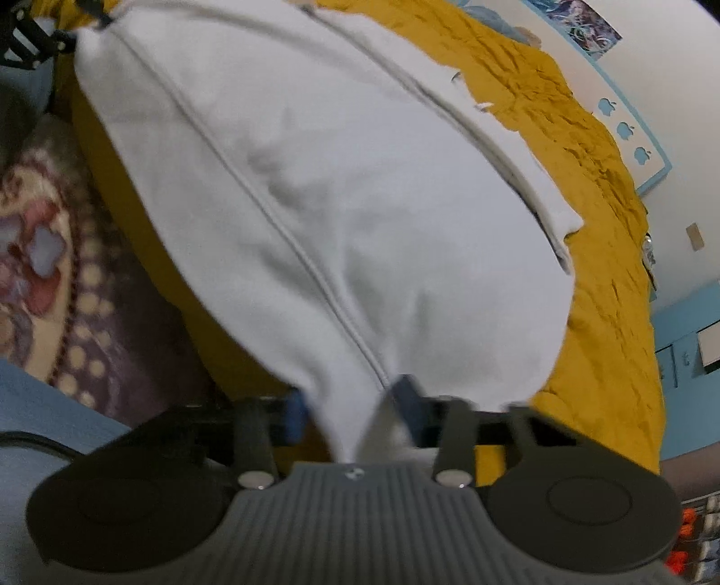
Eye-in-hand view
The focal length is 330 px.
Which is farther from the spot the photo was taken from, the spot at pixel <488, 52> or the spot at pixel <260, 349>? The spot at pixel <488, 52>
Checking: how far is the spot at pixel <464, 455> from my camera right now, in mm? 67 millimeters
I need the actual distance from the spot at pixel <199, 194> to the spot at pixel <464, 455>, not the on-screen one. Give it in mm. 168 millimeters
